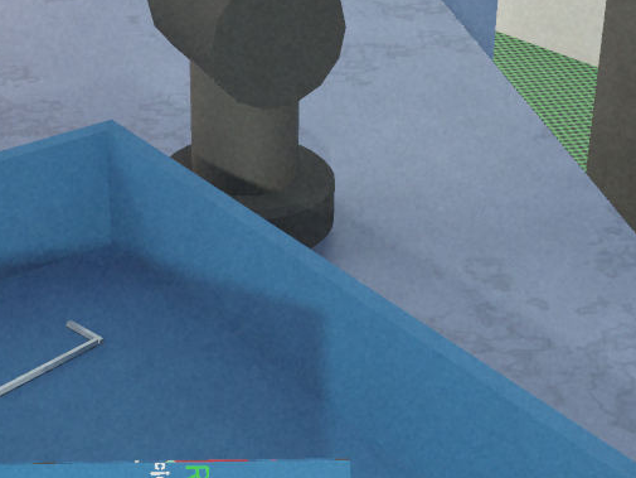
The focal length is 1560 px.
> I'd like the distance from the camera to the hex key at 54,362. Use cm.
79.7
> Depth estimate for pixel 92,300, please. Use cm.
85.6
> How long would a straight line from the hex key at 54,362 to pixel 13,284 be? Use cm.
8.9
